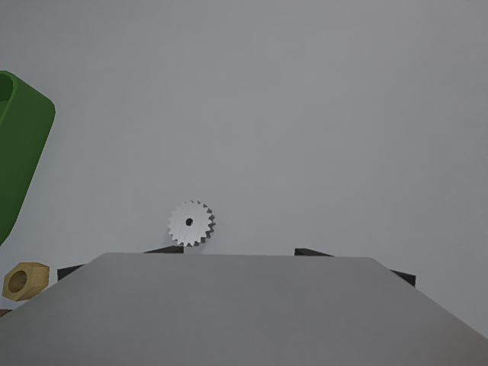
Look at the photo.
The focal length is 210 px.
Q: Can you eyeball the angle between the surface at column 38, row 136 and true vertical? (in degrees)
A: 0
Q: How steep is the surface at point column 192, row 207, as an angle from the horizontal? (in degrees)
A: 0
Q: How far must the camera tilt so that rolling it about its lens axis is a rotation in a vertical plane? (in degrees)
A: 69
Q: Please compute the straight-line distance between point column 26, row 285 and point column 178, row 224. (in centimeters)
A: 12.9
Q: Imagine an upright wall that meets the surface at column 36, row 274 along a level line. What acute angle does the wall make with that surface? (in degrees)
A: 0
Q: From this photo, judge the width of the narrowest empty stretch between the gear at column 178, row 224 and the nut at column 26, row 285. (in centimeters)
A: 11.5
